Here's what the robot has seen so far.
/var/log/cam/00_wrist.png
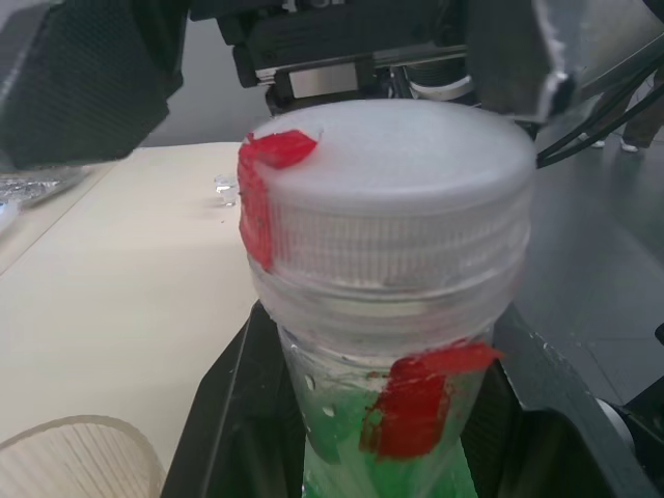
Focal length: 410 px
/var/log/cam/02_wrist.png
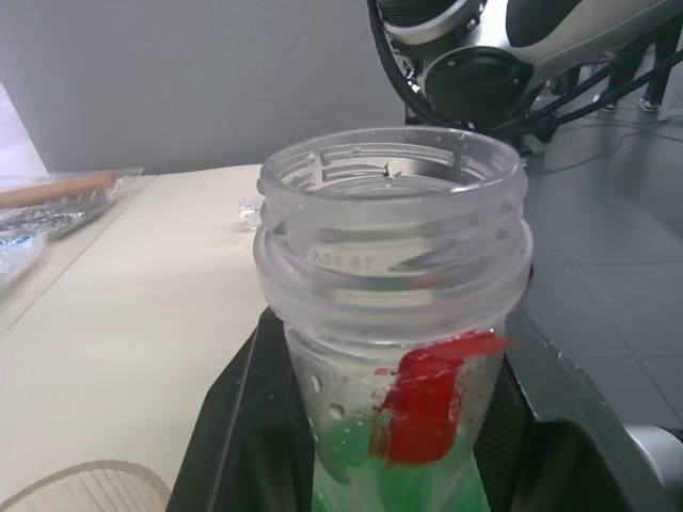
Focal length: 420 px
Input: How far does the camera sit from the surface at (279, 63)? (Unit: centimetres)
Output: Approximately 58 cm.
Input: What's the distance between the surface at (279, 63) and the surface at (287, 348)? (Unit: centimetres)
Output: Estimated: 59 cm.
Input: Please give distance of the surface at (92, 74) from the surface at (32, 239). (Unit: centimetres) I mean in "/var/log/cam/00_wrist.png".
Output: approx 43 cm
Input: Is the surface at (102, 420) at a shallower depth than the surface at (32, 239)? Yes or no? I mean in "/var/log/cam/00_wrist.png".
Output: Yes.
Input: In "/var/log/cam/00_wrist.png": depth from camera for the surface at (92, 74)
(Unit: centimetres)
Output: Around 6 cm.
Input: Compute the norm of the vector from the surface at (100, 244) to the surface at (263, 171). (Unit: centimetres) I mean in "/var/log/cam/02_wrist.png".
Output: About 46 cm.
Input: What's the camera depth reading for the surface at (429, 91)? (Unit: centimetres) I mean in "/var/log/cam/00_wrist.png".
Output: 27 cm.
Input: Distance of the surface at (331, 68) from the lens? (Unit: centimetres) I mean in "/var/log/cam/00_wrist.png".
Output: 10 cm or so.
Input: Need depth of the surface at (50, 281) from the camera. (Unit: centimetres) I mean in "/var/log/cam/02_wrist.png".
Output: It's about 40 cm away.
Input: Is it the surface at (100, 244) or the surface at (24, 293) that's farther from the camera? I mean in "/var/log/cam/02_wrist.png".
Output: the surface at (100, 244)
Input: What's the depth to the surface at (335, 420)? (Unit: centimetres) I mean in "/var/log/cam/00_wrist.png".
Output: Estimated at 6 cm.
